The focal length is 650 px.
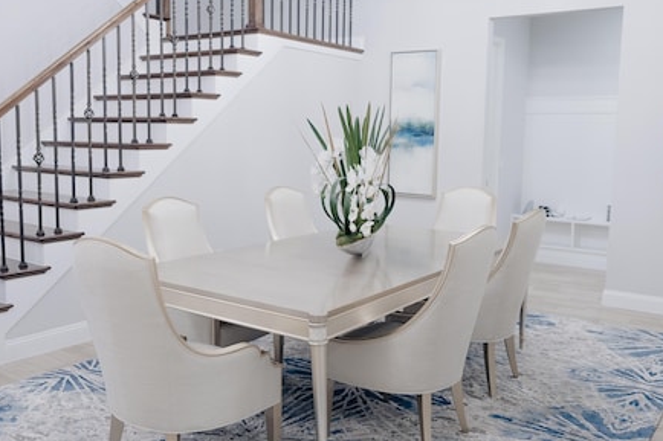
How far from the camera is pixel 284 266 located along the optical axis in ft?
9.90

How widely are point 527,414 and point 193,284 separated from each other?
1.71 meters

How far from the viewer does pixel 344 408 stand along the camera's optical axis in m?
3.17

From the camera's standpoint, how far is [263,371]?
2423 mm

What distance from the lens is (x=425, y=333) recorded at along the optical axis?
2522mm

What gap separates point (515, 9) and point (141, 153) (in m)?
3.22

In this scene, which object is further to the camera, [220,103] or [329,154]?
[220,103]

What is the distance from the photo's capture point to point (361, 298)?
246cm

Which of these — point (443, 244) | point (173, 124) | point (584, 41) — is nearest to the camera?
point (443, 244)

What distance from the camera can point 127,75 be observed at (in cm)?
561

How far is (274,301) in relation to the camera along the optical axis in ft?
7.87

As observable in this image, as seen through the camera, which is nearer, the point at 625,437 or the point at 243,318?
the point at 243,318

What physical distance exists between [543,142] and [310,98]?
2.79 metres

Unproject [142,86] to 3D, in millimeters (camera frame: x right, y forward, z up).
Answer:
(-1595, 5520, 1138)

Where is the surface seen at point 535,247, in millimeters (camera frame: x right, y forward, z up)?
(1036, 3314, -139)

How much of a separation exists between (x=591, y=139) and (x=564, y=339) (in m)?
3.16

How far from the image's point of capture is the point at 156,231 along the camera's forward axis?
3335 mm

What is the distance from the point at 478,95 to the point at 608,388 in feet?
9.89

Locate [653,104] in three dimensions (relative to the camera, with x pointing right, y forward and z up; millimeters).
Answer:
(2402, 4843, 868)

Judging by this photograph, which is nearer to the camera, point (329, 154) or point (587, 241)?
point (329, 154)

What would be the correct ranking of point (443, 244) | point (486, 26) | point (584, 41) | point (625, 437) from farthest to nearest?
point (584, 41) > point (486, 26) > point (443, 244) > point (625, 437)

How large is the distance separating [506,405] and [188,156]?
2.77 meters

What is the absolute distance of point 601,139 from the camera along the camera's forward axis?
21.8ft
